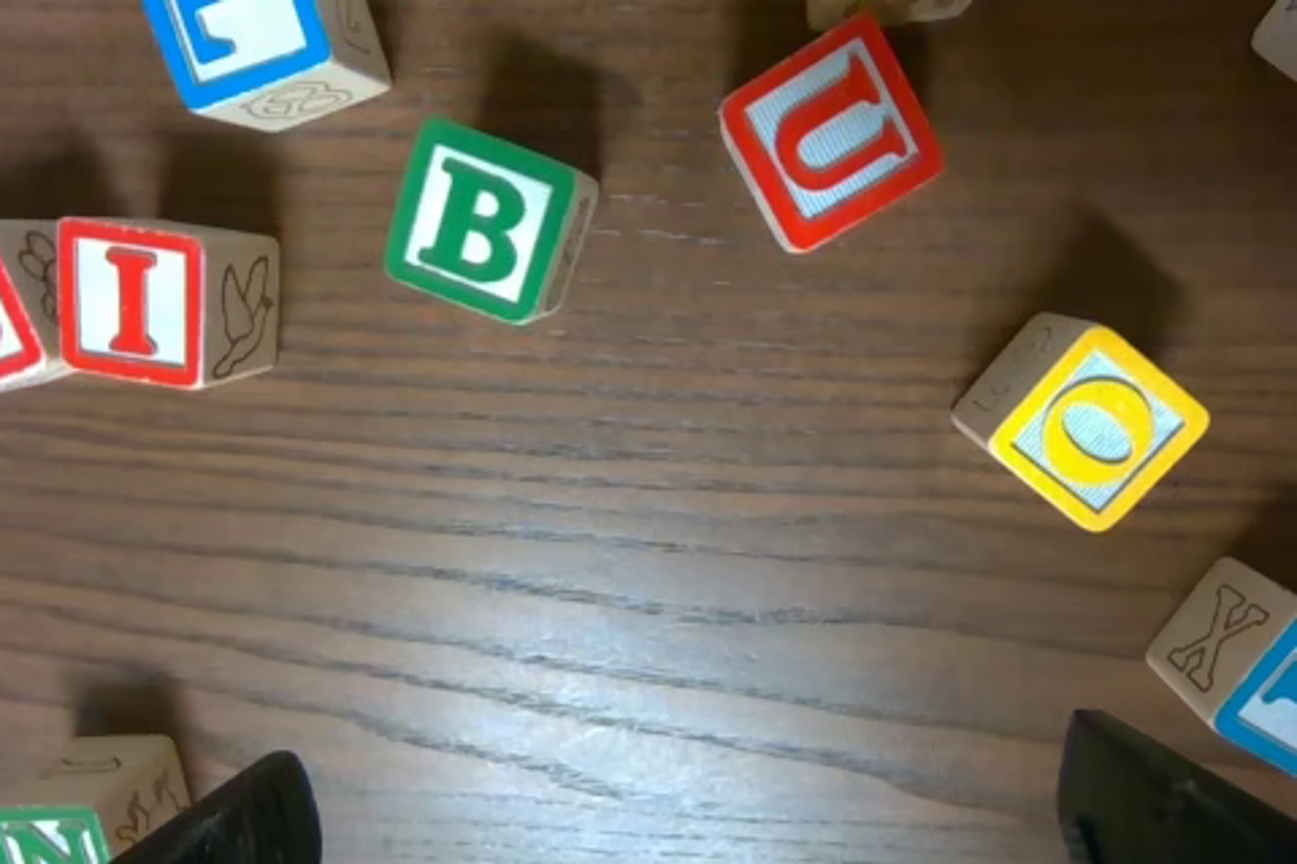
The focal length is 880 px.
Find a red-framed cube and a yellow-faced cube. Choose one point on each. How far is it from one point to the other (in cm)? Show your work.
Red-framed cube: pixel (166, 283), depth ≈ 16.7 cm
Yellow-faced cube: pixel (1076, 410), depth ≈ 16.0 cm
Gap across the image ≈ 17.2 cm
Depth gap = 16.7 - 16.0 = 0.7 cm
Distance = sqrt(gap across the image^2 + depth gap^2) = sqrt(17.2^2 + 0.7^2) = 17.2 cm
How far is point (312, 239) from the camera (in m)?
0.193
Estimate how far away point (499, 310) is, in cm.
16.3
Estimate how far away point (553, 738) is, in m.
0.220
